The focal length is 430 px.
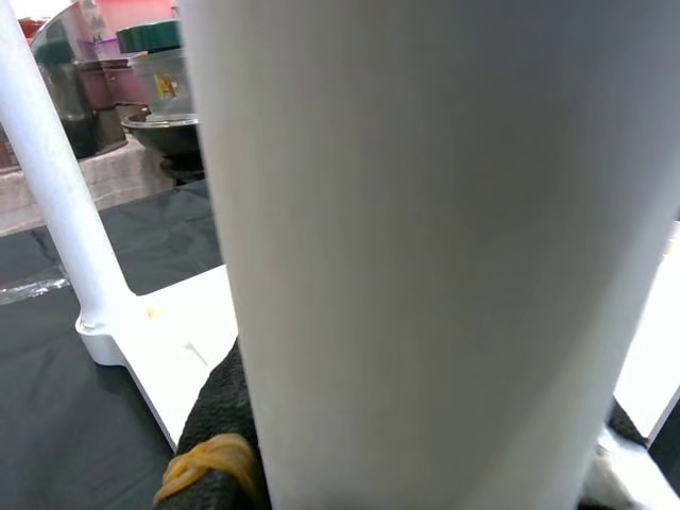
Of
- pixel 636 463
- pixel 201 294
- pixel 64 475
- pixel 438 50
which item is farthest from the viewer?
pixel 201 294

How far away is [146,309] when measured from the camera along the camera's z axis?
365 mm

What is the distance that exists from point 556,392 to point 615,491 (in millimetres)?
25

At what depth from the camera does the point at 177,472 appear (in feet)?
0.207

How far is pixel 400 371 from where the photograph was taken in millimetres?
55

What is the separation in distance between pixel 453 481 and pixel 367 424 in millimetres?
16

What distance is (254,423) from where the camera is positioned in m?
0.070

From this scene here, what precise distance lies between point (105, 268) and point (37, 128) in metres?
0.109

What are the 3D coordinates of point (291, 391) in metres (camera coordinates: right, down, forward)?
(-0.008, 0.020, 0.061)

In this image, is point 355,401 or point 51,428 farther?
point 51,428

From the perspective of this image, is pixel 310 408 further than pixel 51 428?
No

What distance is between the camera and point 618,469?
6.8 cm

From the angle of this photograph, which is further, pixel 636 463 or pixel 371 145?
pixel 636 463

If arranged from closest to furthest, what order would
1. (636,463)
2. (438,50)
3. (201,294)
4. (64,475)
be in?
(438,50)
(636,463)
(64,475)
(201,294)

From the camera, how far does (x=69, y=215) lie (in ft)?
1.025

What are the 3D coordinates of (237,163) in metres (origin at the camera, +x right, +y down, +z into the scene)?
(-0.013, -0.010, 0.053)

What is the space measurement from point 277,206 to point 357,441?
0.113ft

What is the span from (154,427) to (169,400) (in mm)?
33

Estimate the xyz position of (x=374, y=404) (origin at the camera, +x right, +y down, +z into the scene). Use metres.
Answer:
(0.004, 0.021, 0.058)

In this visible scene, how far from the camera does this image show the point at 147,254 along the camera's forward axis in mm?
537

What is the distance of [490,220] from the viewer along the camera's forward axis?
4.9cm

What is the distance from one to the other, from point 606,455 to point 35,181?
13.69 inches

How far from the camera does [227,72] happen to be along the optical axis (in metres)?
0.050
